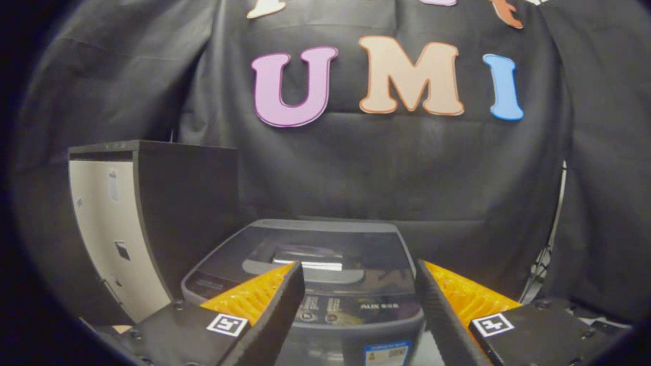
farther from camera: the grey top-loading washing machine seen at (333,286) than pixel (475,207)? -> no
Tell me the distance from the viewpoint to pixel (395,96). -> 63.0 cm
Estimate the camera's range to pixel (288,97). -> 69.9 cm
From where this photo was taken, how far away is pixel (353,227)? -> 56.0 cm
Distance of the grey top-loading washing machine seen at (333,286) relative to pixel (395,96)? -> 59.3 cm
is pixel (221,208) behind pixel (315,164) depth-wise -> no
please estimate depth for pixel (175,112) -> 70.8 cm
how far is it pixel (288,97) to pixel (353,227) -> 48.7 cm
